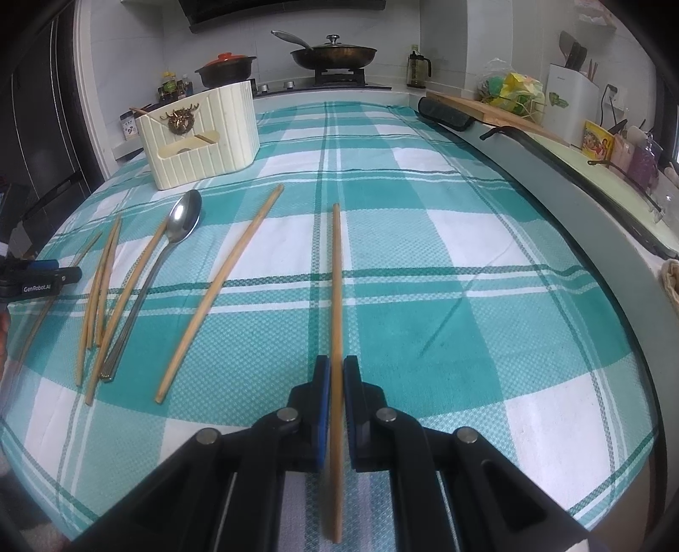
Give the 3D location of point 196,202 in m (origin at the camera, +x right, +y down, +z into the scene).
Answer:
(-0.139, -0.091, 0.224)

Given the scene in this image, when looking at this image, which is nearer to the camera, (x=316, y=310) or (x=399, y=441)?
(x=399, y=441)

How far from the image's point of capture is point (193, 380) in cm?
12.4

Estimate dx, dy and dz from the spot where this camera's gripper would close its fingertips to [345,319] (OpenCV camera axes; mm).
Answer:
(5, -22, 21)

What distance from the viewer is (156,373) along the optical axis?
0.13 m

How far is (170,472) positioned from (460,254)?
209mm

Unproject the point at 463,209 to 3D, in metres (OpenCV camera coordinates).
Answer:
(0.127, -0.084, 0.226)

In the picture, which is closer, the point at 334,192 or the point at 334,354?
the point at 334,354

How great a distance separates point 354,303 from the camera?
15.7 centimetres

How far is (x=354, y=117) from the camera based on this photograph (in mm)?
508

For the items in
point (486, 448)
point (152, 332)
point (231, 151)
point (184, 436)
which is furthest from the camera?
point (231, 151)

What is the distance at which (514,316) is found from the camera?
0.467 ft

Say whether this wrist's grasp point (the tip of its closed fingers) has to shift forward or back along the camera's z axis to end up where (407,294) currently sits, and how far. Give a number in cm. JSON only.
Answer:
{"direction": "forward", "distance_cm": 3.0}

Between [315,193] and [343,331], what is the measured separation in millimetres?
164

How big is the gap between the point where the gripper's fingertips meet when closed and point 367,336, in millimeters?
24

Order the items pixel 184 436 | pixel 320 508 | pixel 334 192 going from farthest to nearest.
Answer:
1. pixel 334 192
2. pixel 184 436
3. pixel 320 508

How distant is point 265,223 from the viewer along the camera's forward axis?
220mm

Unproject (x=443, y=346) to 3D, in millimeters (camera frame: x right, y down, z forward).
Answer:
(60, 29, 134)

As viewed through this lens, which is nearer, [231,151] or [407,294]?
[407,294]

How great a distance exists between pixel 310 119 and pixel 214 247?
1.593ft

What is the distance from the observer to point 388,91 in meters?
0.59

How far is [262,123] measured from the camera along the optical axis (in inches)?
20.66

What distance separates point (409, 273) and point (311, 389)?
0.363ft

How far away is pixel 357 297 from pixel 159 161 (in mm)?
343

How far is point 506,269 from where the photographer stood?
170mm

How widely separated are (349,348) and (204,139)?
322 millimetres

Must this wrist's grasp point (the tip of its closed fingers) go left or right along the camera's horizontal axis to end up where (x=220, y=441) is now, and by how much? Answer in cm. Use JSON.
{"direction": "left", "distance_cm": 3.4}
